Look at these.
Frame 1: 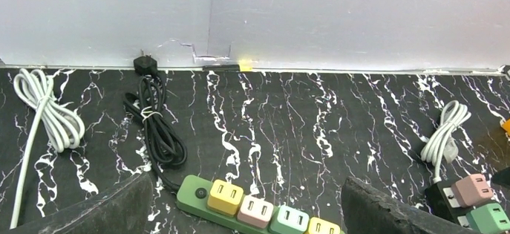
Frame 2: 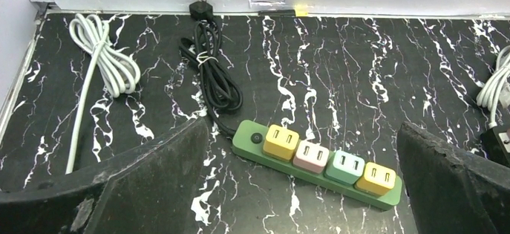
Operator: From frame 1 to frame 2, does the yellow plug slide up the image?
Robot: Yes.
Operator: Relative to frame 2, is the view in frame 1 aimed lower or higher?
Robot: Higher.
